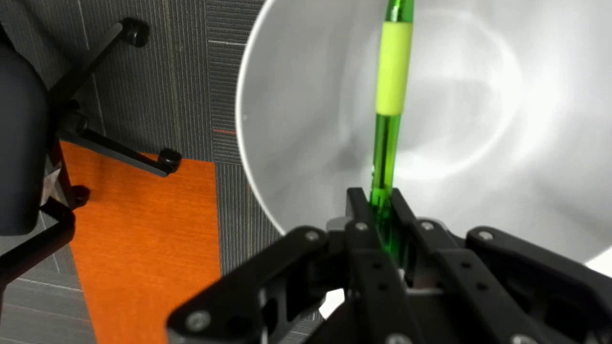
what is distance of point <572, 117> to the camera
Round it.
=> That's 17 cm.
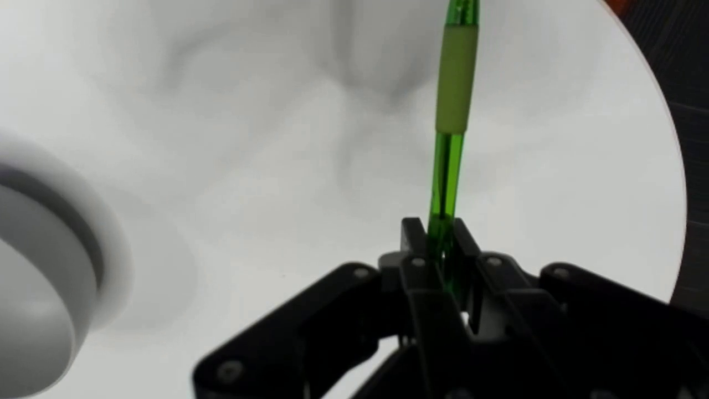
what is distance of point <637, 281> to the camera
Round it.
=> That's 32 cm.
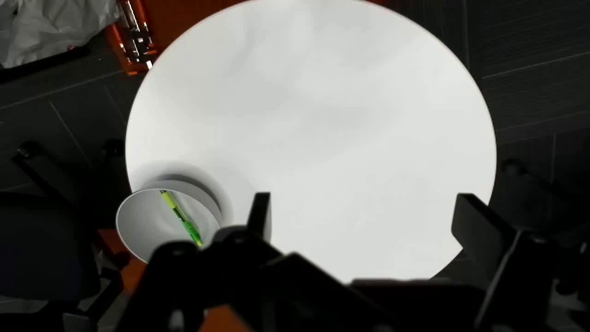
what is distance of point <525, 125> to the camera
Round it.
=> That's 136 cm.
